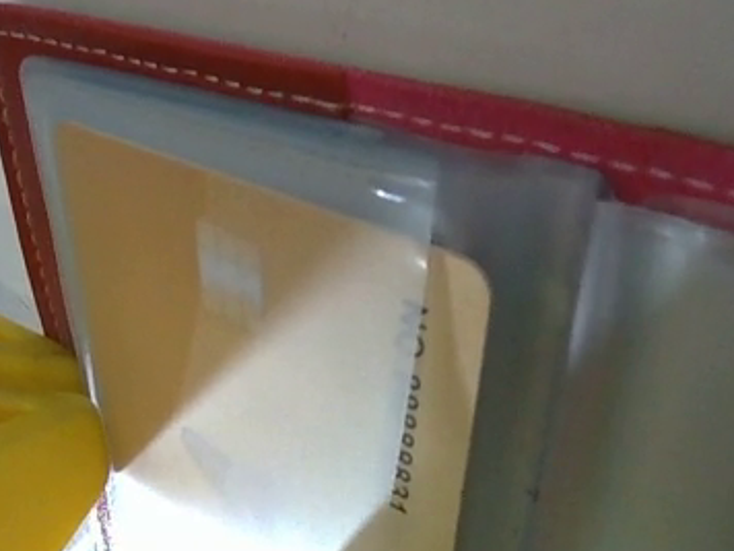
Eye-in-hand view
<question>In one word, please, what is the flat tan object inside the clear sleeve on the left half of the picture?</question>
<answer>Card</answer>
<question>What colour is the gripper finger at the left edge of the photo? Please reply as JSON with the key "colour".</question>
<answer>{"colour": "yellow"}</answer>
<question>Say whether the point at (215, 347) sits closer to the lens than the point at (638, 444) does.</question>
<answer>No</answer>
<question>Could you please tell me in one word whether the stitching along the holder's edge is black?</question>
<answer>Whitish</answer>
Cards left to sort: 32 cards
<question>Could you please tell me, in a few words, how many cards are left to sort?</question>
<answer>32 cards</answer>
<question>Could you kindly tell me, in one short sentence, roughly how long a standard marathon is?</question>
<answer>A standard marathon is about 42.2 kilometres long.</answer>
